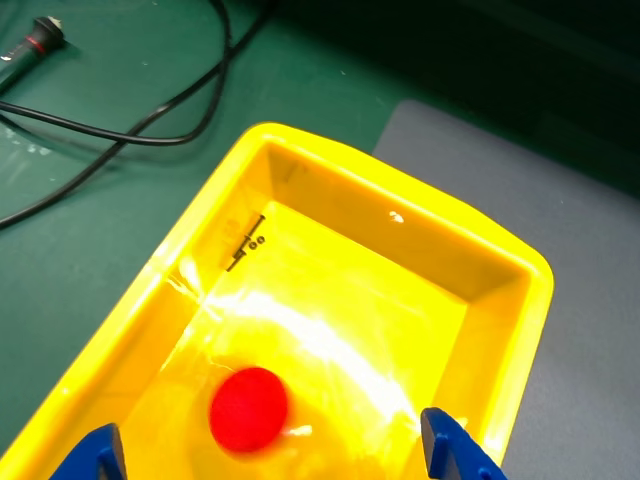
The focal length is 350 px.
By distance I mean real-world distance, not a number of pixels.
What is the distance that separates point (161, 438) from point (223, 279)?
8.6 centimetres

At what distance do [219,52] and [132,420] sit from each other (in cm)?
25.2

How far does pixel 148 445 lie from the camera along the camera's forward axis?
175mm

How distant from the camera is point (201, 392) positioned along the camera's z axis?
0.185 metres

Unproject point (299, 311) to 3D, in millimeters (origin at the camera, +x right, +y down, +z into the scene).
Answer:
(-11, 39, 202)

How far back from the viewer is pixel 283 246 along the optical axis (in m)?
0.214

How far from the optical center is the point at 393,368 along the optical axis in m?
0.194

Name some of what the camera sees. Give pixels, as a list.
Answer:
- bin [370,176]

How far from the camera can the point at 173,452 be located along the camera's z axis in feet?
0.574

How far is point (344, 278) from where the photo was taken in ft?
0.689

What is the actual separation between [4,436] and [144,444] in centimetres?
7.5

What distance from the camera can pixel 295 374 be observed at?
19.1cm

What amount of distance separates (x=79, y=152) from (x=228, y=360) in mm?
172

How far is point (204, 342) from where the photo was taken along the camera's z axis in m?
0.193

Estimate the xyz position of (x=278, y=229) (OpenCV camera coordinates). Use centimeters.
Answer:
(-2.5, -1.0, 21.7)
